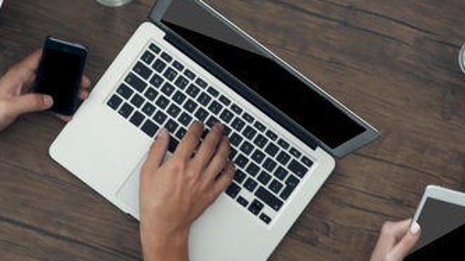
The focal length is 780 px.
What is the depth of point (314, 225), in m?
0.984
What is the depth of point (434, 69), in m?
0.999
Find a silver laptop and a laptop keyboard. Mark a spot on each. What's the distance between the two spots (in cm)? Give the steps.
Silver laptop: pixel (212, 92), depth ≈ 97.6 cm
Laptop keyboard: pixel (207, 105), depth ≈ 97.8 cm
Offset across the image ≈ 1.7 cm
Depth offset = 97.8 - 97.6 = 0.2 cm
Total distance = sqrt(offset across the image^2 + depth offset^2) = sqrt(1.7^2 + 0.2^2) = 1.7 cm
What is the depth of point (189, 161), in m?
0.962
